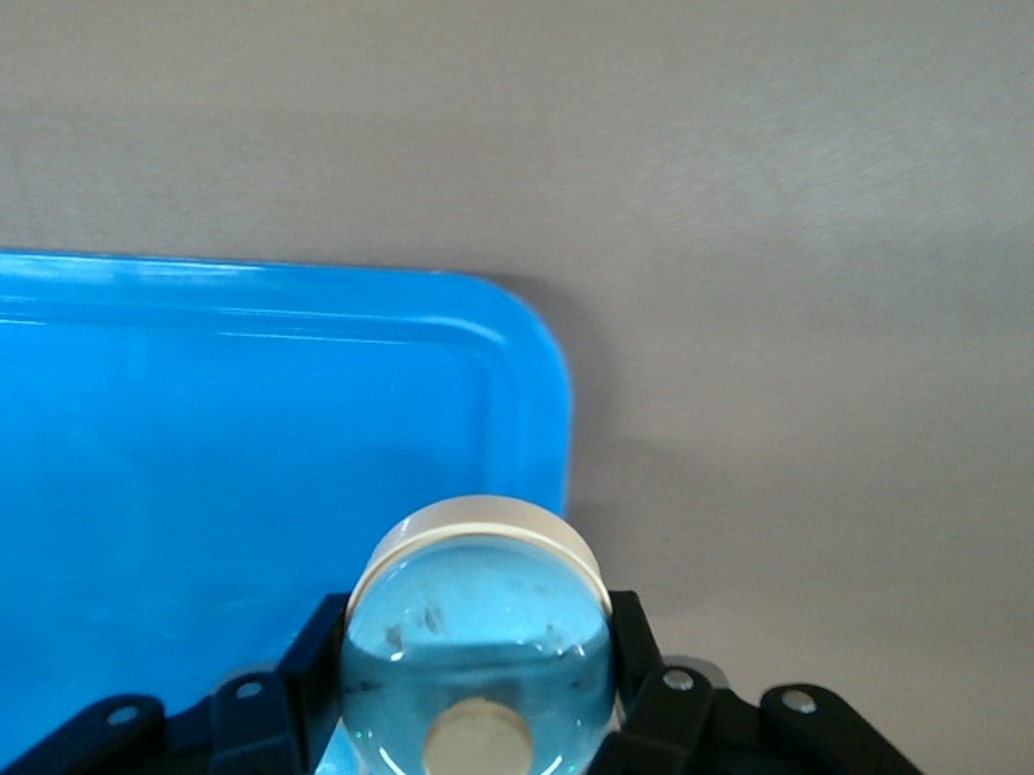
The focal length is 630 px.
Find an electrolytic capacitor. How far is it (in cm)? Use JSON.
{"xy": [482, 588], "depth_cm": 11.9}
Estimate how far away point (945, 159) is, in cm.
18.8
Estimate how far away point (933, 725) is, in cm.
23.1
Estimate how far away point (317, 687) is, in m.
0.124
